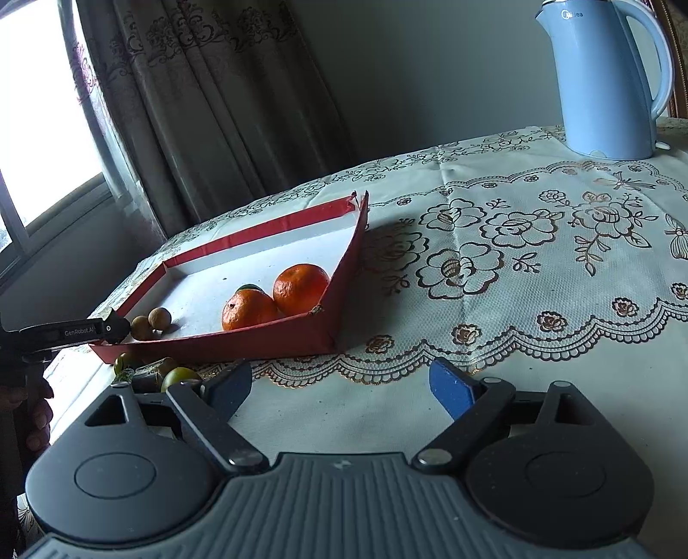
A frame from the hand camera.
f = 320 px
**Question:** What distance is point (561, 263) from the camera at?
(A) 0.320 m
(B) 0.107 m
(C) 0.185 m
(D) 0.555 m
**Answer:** (C) 0.185 m

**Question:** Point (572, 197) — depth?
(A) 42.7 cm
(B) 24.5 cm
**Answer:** (B) 24.5 cm

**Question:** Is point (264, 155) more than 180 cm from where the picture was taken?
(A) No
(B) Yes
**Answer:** (A) No

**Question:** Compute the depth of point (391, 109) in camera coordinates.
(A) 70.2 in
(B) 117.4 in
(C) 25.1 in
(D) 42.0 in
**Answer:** (D) 42.0 in

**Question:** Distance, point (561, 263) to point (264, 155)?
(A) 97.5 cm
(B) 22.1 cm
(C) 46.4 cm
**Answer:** (A) 97.5 cm

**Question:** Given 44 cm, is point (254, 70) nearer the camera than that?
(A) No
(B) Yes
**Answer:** (A) No

